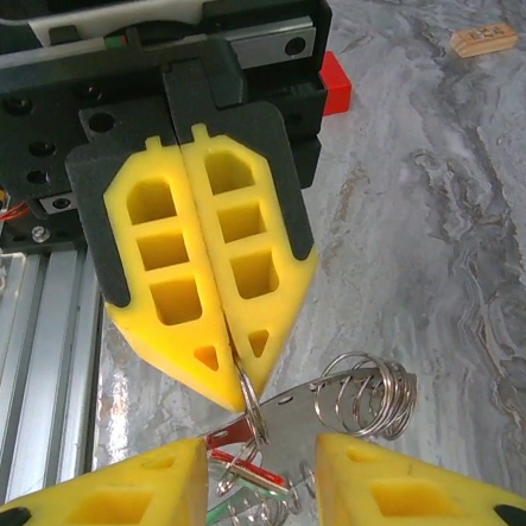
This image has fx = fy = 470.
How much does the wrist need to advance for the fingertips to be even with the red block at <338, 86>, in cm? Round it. 40
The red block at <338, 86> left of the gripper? No.
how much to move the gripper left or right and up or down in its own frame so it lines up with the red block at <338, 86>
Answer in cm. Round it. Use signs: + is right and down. [8, -5]
